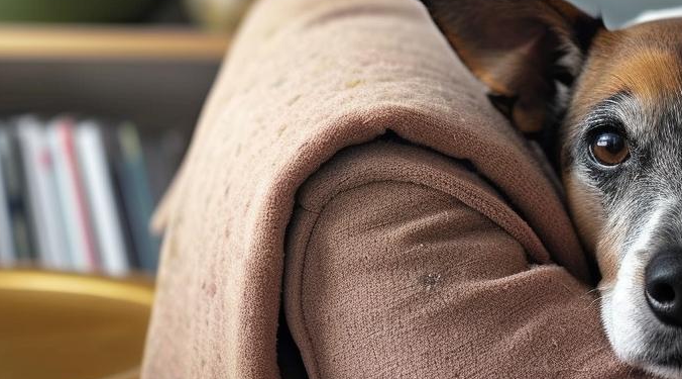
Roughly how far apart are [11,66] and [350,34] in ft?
5.22

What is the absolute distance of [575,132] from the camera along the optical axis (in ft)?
3.85

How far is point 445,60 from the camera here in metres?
1.32

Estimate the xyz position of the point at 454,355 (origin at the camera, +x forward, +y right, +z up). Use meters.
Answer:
(0.91, 0.09, -0.13)

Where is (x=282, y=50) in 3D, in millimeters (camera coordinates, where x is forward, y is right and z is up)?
(1375, -69, 168)

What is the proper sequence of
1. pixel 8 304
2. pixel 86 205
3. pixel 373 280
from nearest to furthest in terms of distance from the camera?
pixel 373 280, pixel 8 304, pixel 86 205

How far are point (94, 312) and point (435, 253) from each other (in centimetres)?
72

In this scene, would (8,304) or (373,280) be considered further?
(8,304)

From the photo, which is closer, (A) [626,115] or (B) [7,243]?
(A) [626,115]

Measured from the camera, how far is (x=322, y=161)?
979 mm

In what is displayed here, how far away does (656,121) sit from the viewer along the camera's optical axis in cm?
110

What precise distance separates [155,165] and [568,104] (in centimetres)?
117

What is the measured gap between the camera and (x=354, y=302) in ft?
3.11

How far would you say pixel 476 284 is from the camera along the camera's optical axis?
948 mm

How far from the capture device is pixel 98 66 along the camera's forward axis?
2.70m

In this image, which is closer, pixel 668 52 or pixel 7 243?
pixel 668 52

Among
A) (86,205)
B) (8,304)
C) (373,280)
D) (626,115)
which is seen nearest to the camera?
(373,280)

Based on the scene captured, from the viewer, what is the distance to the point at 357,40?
1.28 meters

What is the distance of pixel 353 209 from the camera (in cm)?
98

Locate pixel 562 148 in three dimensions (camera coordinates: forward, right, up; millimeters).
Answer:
(1211, 240, 44)

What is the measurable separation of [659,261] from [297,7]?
762 mm

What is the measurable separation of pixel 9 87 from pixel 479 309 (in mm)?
2028

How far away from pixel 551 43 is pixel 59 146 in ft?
3.96
